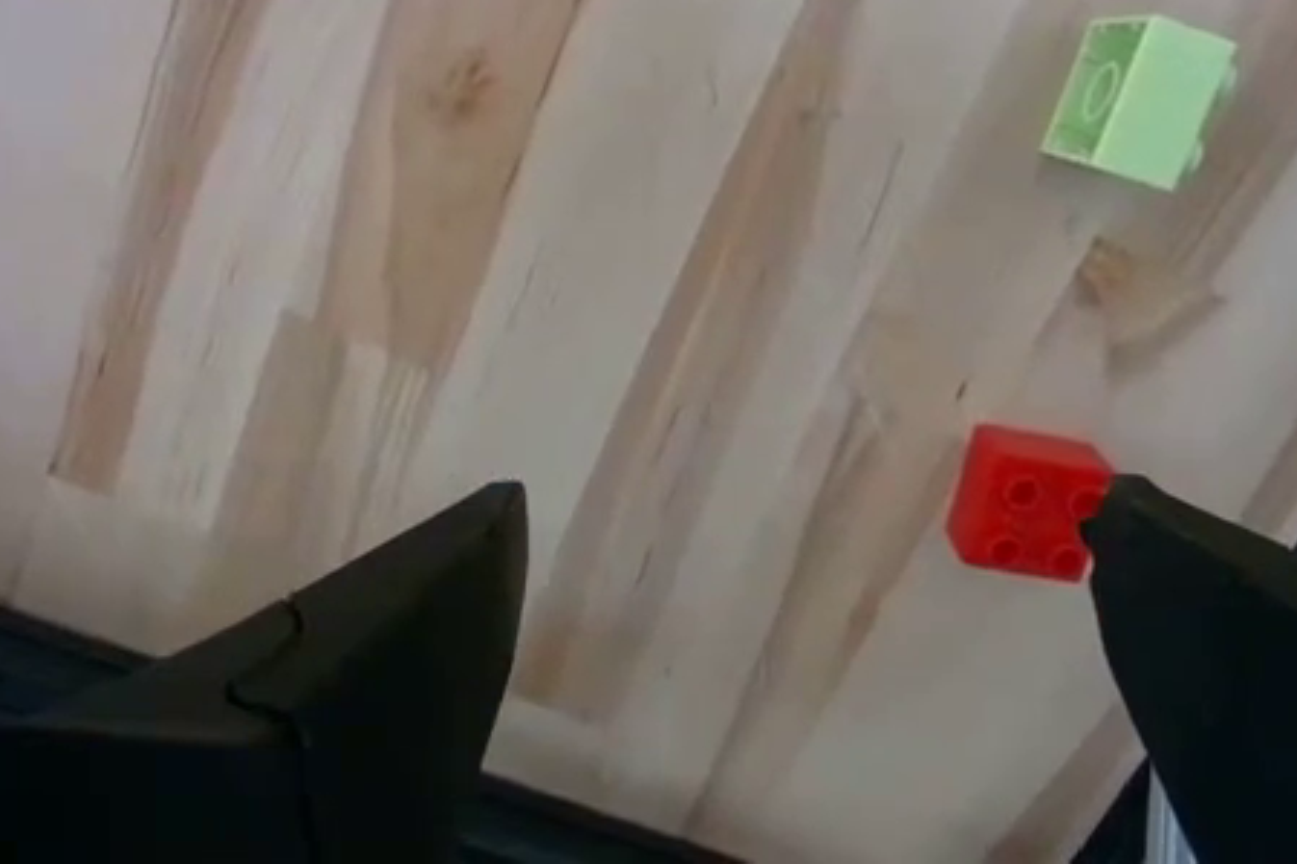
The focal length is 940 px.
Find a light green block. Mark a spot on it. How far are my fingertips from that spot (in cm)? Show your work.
Where the fingertips would meet: at (805, 518), depth ≈ 11.0 cm
Light green block: at (1139, 99), depth ≈ 19.1 cm
Forward = object depth - fingertip depth = 19.1 - 11.0 = 8.1 cm
Right of the fingertips ≈ 7.6 cm
Down from the fingertips ≈ -7.1 cm
Distance = √(forward² + right² + down²) = √(8.1² + 7.6² + (-7.1)²) = 13.2 cm
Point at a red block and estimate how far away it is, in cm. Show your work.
Pixel: (1029, 504)
Opposite edges: (1013, 572), (1045, 434)
Size in pixels = √((1045 - 1013)² + (572 - 434)²) = 142 px
Actual size ≈ 3.6 cm
Depth = focal length × actual size / size in pixels = 940 × 3.6 / 142 = 23.8 cm
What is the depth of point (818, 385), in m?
0.240
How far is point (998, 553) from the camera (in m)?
0.232
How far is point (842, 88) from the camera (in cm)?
21.9
